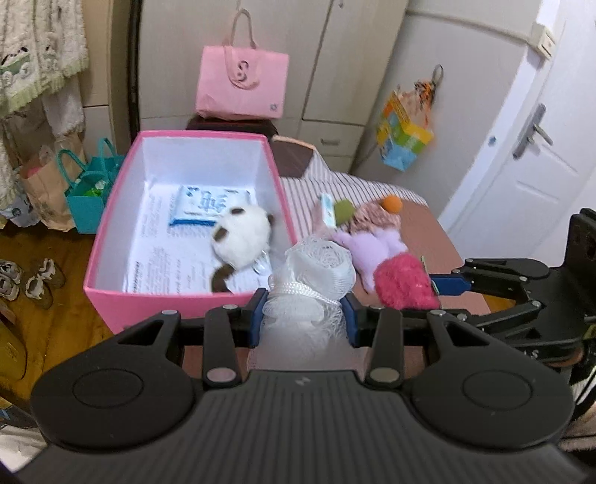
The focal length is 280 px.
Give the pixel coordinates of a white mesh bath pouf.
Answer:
(317,275)

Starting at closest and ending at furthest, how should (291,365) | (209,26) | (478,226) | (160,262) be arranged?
(291,365), (160,262), (209,26), (478,226)

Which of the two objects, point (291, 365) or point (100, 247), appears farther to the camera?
point (100, 247)

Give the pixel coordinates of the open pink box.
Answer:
(111, 238)

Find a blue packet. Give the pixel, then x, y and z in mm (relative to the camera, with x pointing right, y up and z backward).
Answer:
[209,203], at (-142, 42, -414)

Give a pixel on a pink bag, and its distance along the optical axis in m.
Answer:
(242, 86), 0.871 m

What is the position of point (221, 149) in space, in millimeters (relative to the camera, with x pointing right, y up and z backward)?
(-128, 129, -419)

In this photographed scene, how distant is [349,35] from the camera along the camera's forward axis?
93.0 centimetres

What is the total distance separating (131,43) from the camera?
55.2cm

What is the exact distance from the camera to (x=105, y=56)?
29.41 inches

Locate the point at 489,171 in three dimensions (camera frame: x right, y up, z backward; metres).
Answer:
(0.622, 0.196, -0.753)

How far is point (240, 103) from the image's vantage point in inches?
35.13

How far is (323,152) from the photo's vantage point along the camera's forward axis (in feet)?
4.457

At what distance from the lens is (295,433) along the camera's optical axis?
4.1cm

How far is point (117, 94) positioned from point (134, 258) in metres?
1.068

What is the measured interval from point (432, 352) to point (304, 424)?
0.051 m

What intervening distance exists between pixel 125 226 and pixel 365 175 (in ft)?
4.104

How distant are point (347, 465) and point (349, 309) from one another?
0.088 metres

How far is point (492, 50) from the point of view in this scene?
1.868ft

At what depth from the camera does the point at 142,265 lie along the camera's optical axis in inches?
12.82

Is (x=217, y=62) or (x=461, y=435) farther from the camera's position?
(x=217, y=62)
